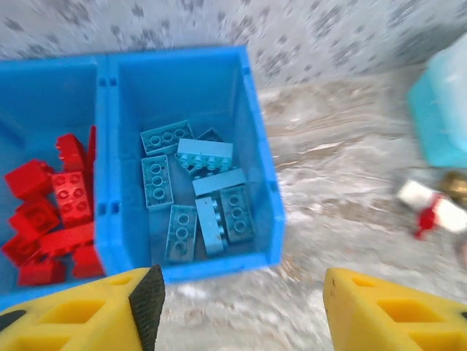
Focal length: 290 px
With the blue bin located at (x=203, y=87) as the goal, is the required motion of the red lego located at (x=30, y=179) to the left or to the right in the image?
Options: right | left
right
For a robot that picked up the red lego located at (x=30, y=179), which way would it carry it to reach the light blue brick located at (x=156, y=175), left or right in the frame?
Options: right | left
right
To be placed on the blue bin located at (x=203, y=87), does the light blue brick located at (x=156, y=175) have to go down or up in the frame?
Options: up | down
up
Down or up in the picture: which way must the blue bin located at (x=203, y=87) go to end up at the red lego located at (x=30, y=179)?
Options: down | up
down
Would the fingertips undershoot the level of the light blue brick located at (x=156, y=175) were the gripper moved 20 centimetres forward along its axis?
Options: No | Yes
Yes
